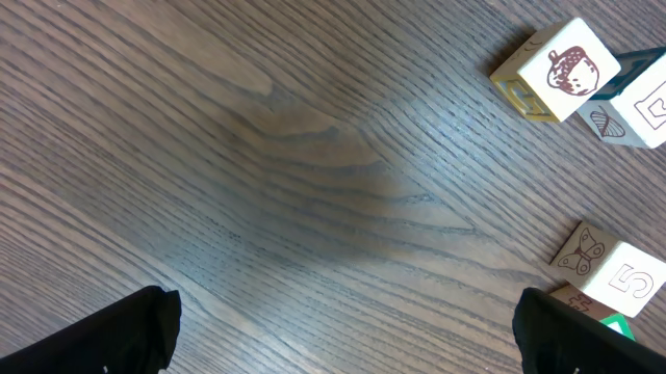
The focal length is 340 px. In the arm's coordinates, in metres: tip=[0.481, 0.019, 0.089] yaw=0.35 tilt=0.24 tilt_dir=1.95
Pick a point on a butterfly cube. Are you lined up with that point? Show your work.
Butterfly cube: at (609, 269)
Where the gripper would land: (334, 213)
Offset right in the image ≈ 0.130 m
Offset up in the image ≈ -0.017 m
Image right, in the arm's axes = (cos(yaw), sin(yaw)) = (cos(0.35), sin(0.35)) = (0.939, 0.343)
Image up, in the arm's axes = (-sin(yaw), cos(yaw)) = (-0.343, 0.939)
Move = offset right × image right + offset up × image up = 0.130 × (0.939, 0.343) + (-0.017) × (-0.343, 0.939) = (0.128, 0.029) m
Goal = tip + move = (0.481, 0.019) + (0.128, 0.029) = (0.609, 0.048) m
Distance to move = √(0.128² + 0.029²) = 0.131 m
Lined up (within 0.02 m)? 0.131 ≥ 0.02, so no
